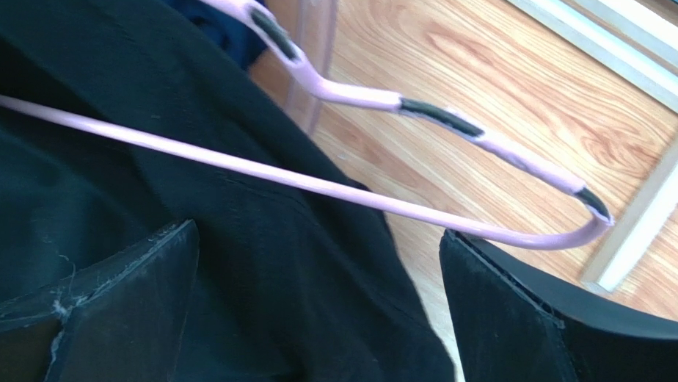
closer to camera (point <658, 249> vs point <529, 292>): Point <529, 292>.
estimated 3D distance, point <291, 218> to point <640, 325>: 96 mm.
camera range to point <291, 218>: 147 mm.
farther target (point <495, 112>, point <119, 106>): Point <495, 112>.
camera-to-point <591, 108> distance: 322 mm.
